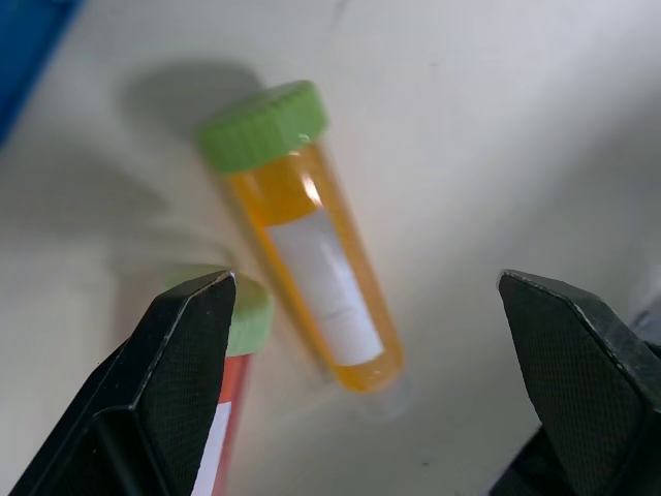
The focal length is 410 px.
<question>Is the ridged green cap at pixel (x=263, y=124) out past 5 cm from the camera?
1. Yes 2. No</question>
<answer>1</answer>
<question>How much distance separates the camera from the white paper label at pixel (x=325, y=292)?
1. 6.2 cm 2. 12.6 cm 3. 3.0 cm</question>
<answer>2</answer>
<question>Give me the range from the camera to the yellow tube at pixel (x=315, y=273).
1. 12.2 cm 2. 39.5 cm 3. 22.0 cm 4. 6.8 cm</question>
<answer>1</answer>
